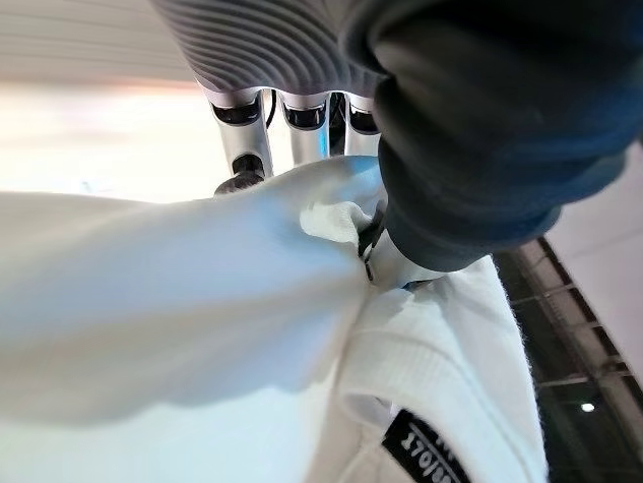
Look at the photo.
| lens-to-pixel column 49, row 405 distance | 3.0 inches |
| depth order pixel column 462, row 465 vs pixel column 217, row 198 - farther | Pixel column 217, row 198 |
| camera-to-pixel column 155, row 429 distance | 2.9 inches |
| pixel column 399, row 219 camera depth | 2.7 inches |
